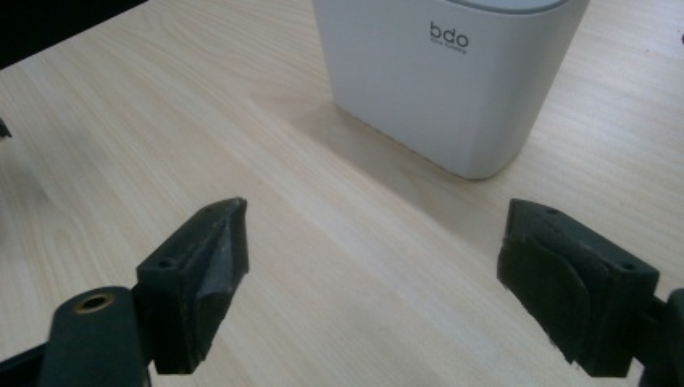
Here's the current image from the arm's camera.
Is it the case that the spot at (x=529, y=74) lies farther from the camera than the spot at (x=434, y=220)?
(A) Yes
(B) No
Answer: B
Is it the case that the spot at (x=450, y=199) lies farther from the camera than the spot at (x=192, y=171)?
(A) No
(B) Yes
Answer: A
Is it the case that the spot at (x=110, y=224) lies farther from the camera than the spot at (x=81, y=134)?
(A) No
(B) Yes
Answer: A
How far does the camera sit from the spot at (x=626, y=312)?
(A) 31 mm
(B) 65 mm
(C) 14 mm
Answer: B
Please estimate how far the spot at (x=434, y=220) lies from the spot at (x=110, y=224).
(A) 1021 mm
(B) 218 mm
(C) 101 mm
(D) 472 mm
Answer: B
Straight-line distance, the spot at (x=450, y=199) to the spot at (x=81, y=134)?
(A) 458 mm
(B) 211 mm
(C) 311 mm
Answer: C
